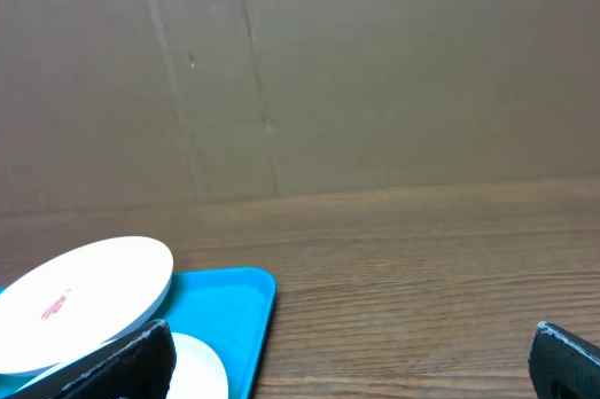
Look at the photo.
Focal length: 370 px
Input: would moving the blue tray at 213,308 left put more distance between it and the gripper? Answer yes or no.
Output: yes
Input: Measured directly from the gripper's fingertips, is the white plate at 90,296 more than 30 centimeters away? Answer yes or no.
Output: yes
